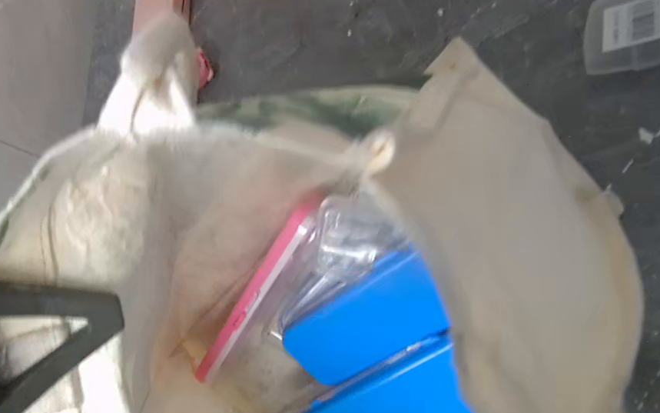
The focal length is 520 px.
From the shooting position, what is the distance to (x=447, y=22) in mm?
446

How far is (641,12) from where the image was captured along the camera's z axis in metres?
0.38

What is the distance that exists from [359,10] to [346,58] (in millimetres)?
38

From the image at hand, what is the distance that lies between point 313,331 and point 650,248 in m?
0.19

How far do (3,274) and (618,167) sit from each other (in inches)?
13.60

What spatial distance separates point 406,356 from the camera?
316mm

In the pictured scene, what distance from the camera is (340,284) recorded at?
32.6 cm

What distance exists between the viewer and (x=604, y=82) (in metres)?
0.38

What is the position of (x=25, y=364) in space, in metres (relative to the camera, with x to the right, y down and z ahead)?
(-0.124, 0.060, 0.184)

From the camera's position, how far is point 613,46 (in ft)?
1.25

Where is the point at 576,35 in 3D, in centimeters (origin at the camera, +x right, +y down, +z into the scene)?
(14.5, -9.4, 40.0)

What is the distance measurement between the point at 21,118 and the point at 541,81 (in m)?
0.61

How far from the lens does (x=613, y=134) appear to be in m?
0.37

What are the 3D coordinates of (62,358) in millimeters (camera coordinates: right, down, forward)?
(-109, 57, 188)

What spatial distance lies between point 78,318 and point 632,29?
0.35 metres

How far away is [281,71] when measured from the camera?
515 millimetres

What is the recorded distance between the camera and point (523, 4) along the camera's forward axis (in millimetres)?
421
